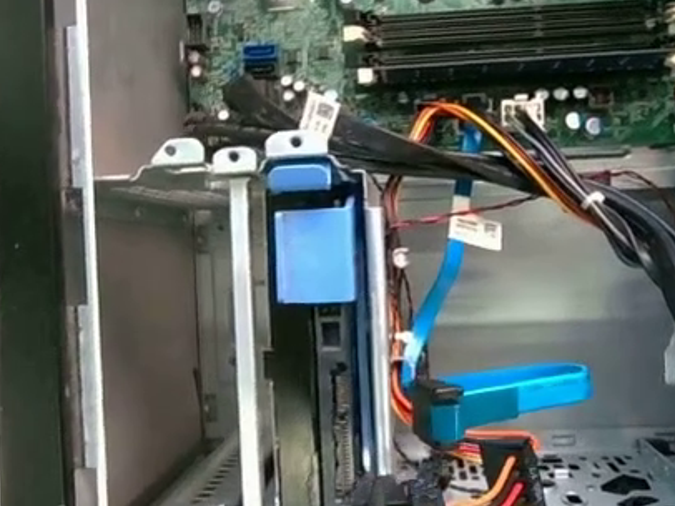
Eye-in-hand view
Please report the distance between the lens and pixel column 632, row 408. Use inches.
12.9 in.
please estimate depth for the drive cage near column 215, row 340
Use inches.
13.5 in.
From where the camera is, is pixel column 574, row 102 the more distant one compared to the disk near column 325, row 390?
Yes.
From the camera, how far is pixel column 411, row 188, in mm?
330 mm.
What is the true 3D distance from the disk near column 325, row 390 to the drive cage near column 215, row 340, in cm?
16.5 cm.
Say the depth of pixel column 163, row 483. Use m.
0.272 m.
